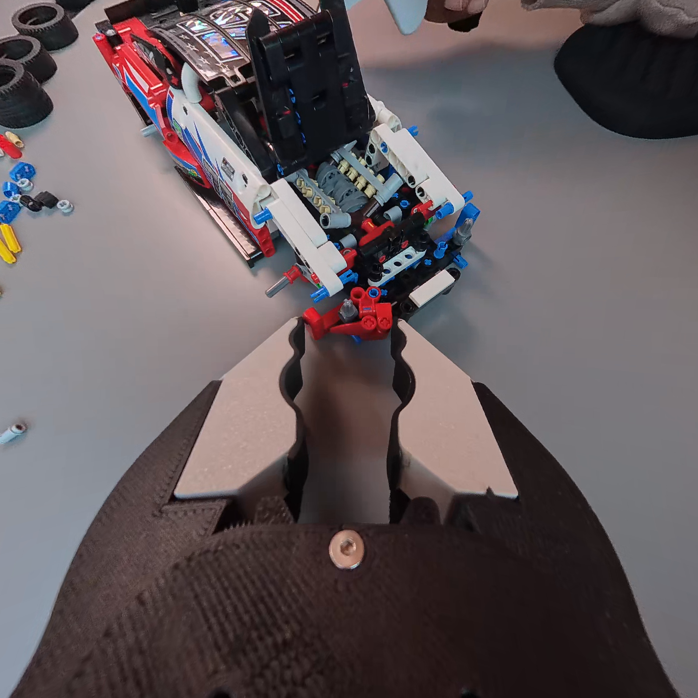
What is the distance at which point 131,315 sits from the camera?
0.554 feet

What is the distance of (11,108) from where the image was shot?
0.688ft

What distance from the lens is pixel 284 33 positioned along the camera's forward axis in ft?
0.365

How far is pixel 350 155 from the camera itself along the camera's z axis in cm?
15.8

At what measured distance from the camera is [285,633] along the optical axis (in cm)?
4.1

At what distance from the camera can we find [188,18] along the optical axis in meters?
0.154

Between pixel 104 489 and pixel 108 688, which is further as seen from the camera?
pixel 104 489

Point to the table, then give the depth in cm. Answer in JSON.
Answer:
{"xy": [566, 340], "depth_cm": 16.6}

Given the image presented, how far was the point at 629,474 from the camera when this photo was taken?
0.462 ft

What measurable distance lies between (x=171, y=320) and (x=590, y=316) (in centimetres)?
24.3

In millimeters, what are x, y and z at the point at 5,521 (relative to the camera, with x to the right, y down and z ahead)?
(-155, 78, 132)

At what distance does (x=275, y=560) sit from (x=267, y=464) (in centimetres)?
2.2

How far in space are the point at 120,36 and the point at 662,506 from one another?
401 mm

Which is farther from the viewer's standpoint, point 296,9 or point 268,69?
point 296,9

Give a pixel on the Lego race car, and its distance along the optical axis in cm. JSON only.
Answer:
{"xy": [287, 158], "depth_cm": 13.8}

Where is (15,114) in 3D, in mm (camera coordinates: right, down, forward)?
(-242, -171, 213)

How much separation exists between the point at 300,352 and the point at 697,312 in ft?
0.756

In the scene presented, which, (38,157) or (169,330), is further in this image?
(38,157)

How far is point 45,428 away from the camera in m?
0.147
